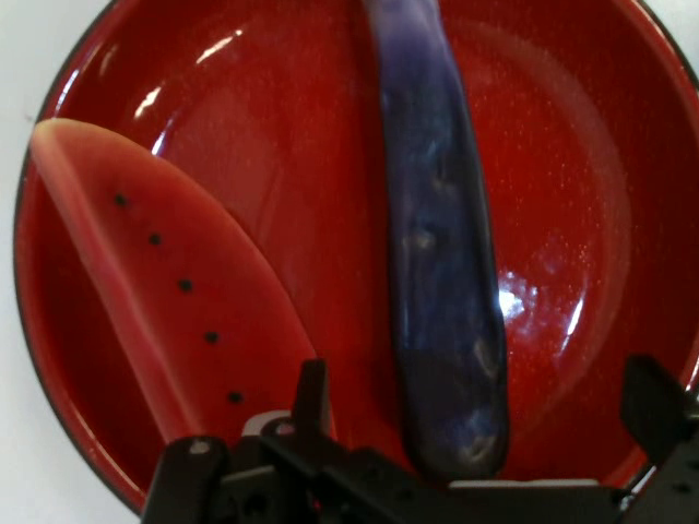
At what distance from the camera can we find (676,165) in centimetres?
22.7

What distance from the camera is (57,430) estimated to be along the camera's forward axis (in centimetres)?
25.7

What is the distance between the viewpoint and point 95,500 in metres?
0.252

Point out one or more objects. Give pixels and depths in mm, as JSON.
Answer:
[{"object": "purple eggplant", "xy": [442, 273], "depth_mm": 216}, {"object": "watermelon slice", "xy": [164, 306], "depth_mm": 187}, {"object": "red plate", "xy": [273, 142], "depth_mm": 263}]

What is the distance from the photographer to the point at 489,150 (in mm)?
255

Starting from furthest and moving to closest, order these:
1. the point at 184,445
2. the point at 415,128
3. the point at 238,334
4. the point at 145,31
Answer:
the point at 145,31 → the point at 415,128 → the point at 238,334 → the point at 184,445

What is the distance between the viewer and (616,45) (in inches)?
9.19

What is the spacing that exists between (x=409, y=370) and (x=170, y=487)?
0.117 m

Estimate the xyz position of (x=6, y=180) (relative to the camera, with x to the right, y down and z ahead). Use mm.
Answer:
(-141, -33, 274)

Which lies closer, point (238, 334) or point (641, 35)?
point (238, 334)

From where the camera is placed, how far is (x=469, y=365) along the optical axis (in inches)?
8.30

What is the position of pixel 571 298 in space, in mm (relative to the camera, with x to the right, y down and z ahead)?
(82, 14, 245)

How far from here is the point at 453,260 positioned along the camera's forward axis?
0.711 feet

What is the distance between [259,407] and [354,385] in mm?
59

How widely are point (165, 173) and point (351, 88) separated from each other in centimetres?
8.7

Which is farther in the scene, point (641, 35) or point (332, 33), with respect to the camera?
point (332, 33)

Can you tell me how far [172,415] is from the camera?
6.96 inches
